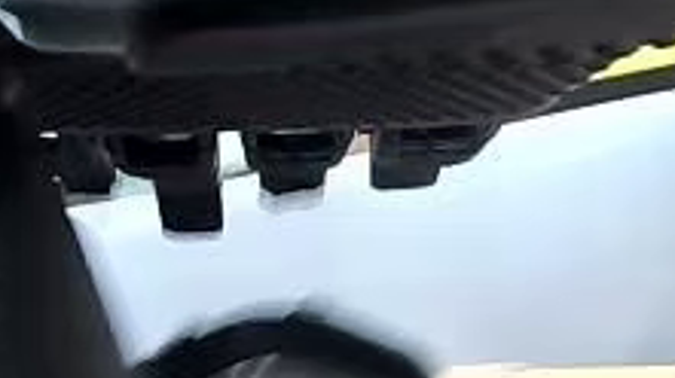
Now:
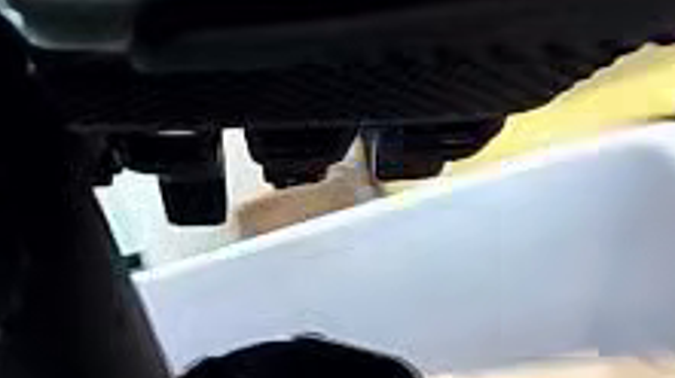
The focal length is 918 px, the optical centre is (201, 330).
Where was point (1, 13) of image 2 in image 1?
on the gripper
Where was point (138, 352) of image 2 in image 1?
on the gripper
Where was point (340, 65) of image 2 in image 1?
on the gripper
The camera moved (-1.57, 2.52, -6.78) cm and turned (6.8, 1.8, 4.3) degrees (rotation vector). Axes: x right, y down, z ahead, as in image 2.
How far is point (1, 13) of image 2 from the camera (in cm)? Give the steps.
In image 1: it moves with the camera, so can't triangulate
Depth ≈ 6.4 cm
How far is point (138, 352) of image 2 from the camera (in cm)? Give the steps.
In image 1: it moves with the camera, so can't triangulate
Depth ≈ 8.0 cm
